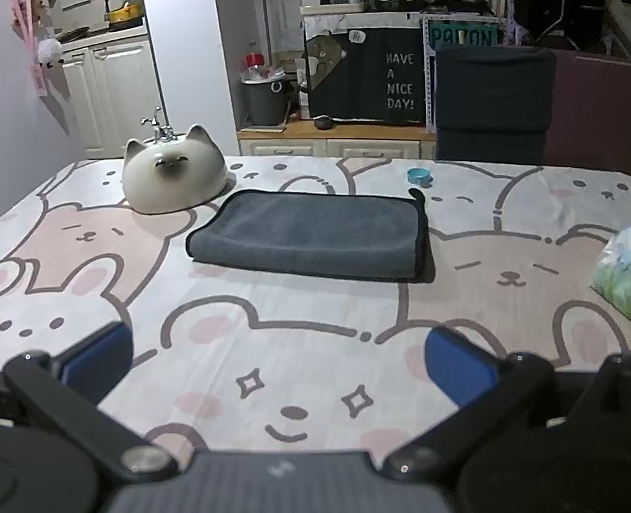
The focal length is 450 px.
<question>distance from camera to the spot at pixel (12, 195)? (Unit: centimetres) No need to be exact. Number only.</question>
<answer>109</answer>
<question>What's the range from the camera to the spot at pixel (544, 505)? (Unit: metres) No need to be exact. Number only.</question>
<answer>0.05</answer>
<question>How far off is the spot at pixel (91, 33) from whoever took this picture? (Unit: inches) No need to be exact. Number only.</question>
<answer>95</answer>
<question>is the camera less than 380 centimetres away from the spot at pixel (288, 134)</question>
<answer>yes</answer>
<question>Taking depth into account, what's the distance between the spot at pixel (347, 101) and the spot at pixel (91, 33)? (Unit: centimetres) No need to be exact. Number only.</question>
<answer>172</answer>
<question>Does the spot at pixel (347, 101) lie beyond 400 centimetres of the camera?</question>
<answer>no</answer>
